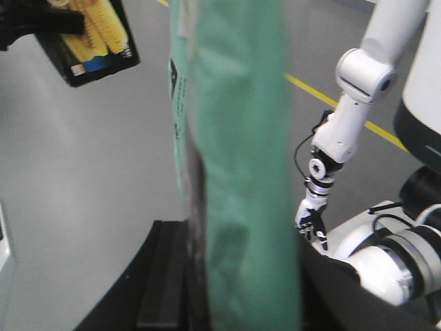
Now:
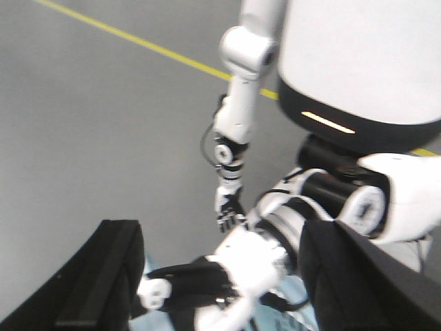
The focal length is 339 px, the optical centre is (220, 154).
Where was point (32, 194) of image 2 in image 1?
[116, 166]
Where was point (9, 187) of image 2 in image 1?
[98, 156]
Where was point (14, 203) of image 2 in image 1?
[100, 172]
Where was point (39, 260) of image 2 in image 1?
[113, 226]
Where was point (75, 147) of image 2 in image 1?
[159, 133]
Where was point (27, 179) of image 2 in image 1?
[114, 153]
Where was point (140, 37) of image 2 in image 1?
hidden
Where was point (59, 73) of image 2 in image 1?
[156, 64]
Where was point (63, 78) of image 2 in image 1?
[159, 68]
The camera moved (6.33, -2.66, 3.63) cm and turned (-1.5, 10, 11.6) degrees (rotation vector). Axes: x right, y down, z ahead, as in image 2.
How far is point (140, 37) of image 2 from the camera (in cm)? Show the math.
Match in image 1: hidden, so can't triangulate
Depth ≈ 265.4 cm
